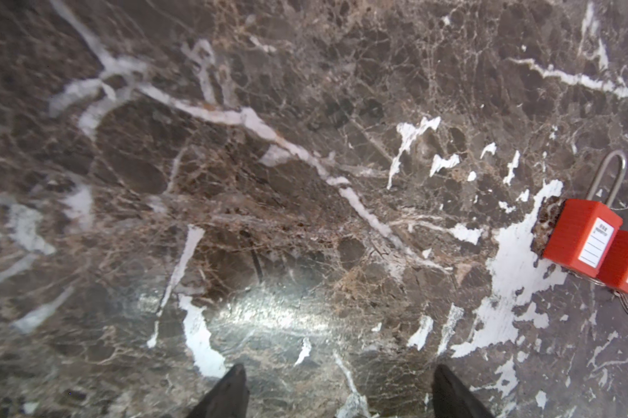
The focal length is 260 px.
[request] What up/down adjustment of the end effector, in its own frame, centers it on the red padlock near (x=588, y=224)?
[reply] 0.5 inches up
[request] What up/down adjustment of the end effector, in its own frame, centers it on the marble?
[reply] 2.2 inches up
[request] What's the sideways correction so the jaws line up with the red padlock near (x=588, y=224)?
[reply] 6.9 inches to the right
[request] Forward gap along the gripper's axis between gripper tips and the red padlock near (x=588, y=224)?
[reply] About 3.9 inches
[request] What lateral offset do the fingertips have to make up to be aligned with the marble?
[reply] 0.5 inches to the left
